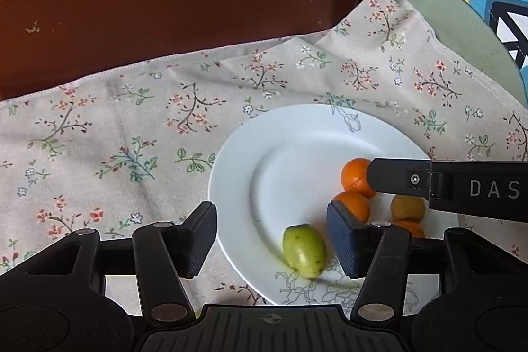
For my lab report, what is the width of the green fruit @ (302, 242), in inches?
Approximately 1.1 in

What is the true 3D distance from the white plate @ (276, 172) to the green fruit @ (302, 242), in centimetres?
Approximately 7.7 cm

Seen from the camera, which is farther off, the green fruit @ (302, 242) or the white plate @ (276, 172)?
The white plate

